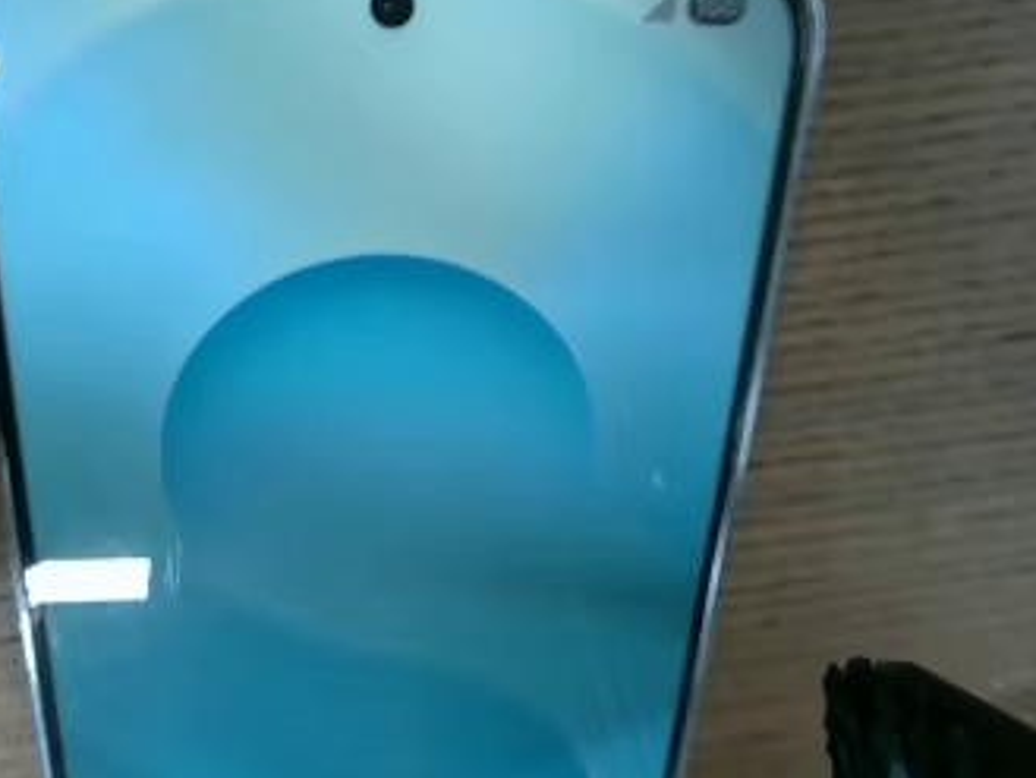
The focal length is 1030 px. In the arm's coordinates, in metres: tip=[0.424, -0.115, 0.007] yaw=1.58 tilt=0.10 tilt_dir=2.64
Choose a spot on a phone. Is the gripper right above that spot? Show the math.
Phone: pixel (379, 168)
Spot straight below the gripper: (371, 633)
Gap right in the picture ≈ 0.000 m
Gap up in the picture ≈ 0.049 m
Picture right, in the arm's axes = (cos(yaw), sin(yaw)) = (cos(1.58), sin(1.58)) = (-0.009, 1.000)
Picture up, in the arm's axes = (-sin(yaw), cos(yaw)) = (-1.000, -0.009)
Move = gap right * picture right + gap up * picture up = 0.000 * (-0.009, 1.000) + 0.049 * (-1.000, -0.009) = (-0.049, 0.000) m
New position = tip + move = (0.424, -0.115) + (-0.049, 0.000) = (0.375, -0.115) m
Distance to move = sqrt((-0.049)^2 + 0.000^2) = 0.049 m
Lined up (within 0.02 m)? 0.049 >= 0.02, so no
